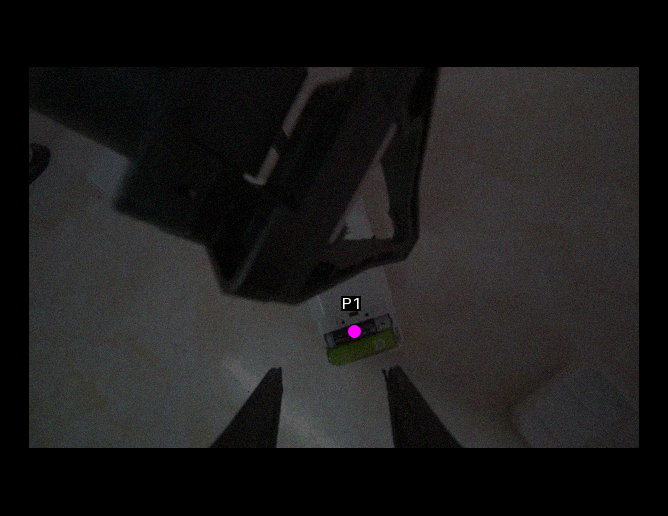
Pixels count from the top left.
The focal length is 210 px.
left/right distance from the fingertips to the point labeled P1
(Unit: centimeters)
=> 1.6 centimetres right.
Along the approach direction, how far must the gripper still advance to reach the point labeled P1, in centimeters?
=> Roughly 4.0 centimetres.
